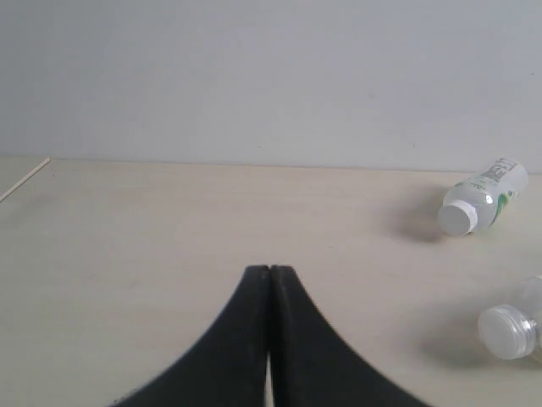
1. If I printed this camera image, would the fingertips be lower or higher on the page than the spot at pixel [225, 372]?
The fingertips are higher in the camera image.
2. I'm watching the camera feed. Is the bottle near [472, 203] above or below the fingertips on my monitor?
The bottle near [472, 203] appears above the fingertips in the frame.
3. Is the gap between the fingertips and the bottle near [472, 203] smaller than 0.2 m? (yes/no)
no
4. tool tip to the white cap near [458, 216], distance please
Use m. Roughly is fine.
About 0.43 m straight-line.
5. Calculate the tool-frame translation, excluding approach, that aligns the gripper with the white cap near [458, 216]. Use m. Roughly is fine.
Move 0.22 m to the right and 0.13 m down.
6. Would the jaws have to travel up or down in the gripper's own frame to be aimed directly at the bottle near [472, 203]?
For pointing at the bottle near [472, 203], the required vertical shift in the gripper's own frame is down.
